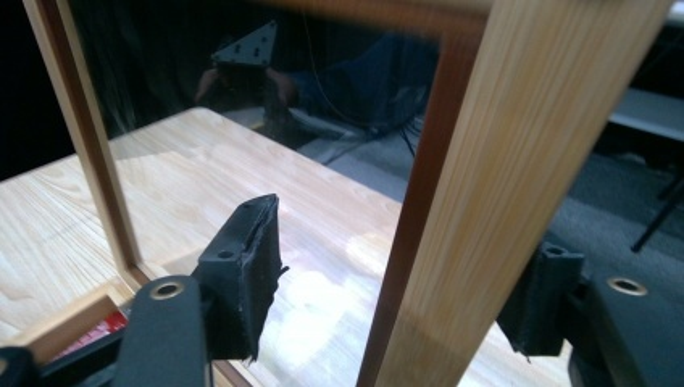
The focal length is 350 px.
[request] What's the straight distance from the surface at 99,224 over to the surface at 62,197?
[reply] 83 millimeters.
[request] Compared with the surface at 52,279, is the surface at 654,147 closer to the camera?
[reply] No.
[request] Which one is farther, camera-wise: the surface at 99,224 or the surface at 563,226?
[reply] The surface at 563,226.
